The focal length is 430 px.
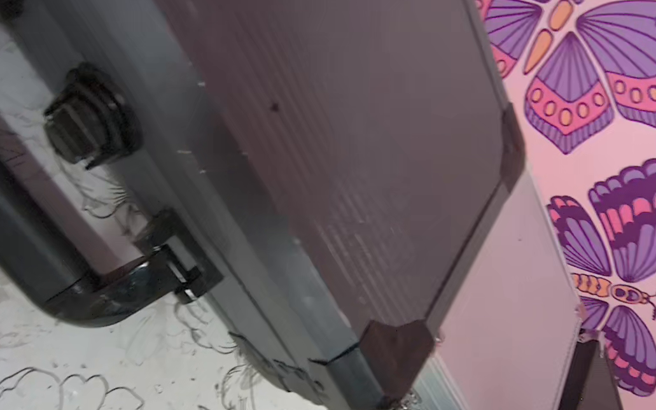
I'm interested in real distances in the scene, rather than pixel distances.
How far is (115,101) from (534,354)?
36.2 cm

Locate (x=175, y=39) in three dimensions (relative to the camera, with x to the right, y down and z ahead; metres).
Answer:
(-0.047, -0.047, 0.131)

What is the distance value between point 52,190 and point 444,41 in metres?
0.205

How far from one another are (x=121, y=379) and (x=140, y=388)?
11 millimetres

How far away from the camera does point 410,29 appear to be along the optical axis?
214mm

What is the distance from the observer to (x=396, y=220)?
19.6 cm

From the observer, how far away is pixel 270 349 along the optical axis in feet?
0.675

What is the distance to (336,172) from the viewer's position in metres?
0.173

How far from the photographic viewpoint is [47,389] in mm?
179

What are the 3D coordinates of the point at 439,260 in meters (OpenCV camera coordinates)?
(0.055, 0.027, 0.217)

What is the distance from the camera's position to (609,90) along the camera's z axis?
409 millimetres

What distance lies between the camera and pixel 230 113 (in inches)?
5.56

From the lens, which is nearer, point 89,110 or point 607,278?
point 89,110

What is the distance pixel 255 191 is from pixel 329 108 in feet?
0.157

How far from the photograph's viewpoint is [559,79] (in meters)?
0.426

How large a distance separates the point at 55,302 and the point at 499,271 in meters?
0.292

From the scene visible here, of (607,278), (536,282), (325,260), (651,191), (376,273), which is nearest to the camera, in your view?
(325,260)

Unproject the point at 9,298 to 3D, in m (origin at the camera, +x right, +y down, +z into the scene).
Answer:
(-0.134, 0.037, 0.173)

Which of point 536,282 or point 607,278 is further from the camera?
point 607,278

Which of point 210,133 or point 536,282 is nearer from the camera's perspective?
point 210,133

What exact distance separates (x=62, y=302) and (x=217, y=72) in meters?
0.111

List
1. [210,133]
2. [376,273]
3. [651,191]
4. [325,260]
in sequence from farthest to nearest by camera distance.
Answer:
[651,191], [376,273], [325,260], [210,133]

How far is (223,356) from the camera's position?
0.779 feet
